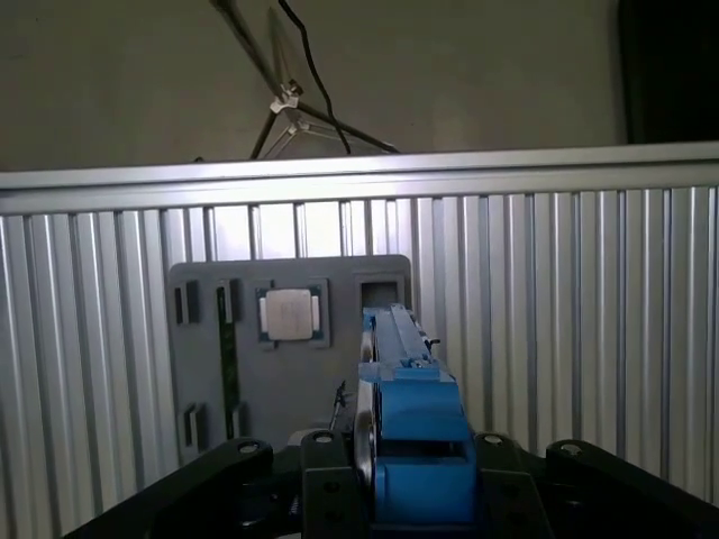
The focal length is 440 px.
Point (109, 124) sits 116.2 cm from the camera.
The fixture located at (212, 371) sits 38.1 cm from the camera.
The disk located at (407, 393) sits 10.8 cm from the camera.
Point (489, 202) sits 38.1 cm from the camera.
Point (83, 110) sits 116.3 cm from the camera.
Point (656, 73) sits 103.6 cm from the camera.
